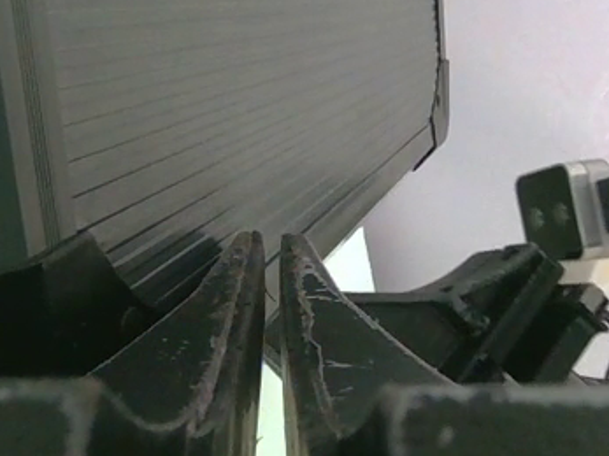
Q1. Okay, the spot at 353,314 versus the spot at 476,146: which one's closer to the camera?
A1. The spot at 353,314, it seems.

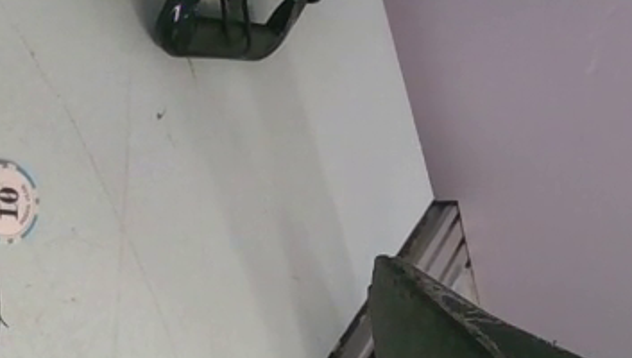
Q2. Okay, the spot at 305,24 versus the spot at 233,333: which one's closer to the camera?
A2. The spot at 233,333, it seems.

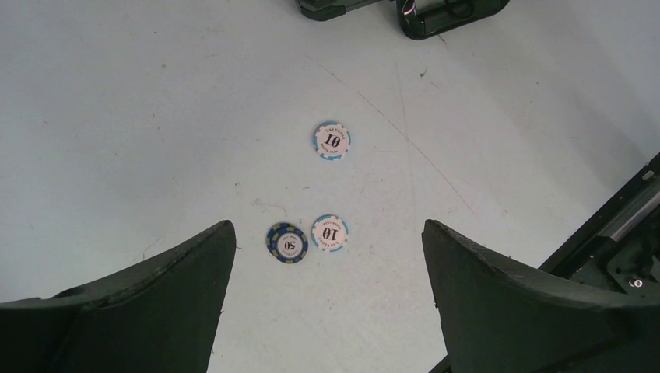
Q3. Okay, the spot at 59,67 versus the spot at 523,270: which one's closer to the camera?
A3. The spot at 523,270, it seems.

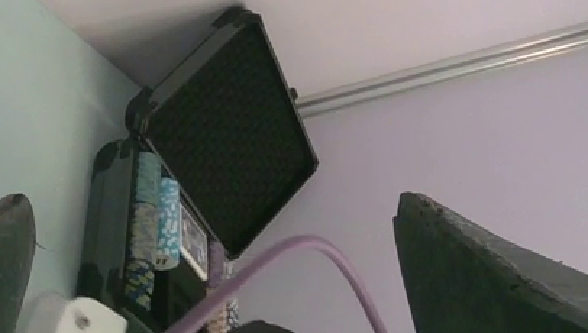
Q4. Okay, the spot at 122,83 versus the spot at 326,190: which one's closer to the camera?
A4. The spot at 122,83, it seems.

